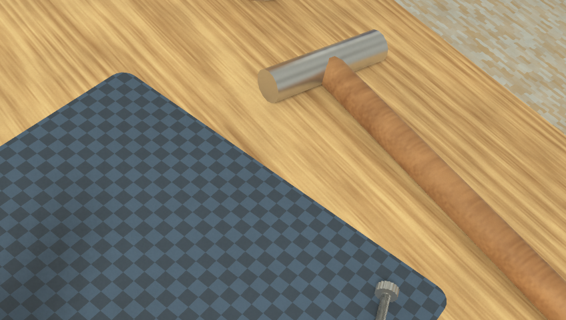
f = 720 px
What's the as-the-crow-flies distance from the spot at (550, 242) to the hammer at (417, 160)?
Roughly 10.8 cm.
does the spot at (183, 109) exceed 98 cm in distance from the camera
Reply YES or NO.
NO
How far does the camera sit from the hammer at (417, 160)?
I'd say 50.0 cm.
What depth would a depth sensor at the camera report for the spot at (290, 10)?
About 62.4 cm from the camera.
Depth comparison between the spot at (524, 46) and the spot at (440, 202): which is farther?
The spot at (524, 46) is the more distant one.
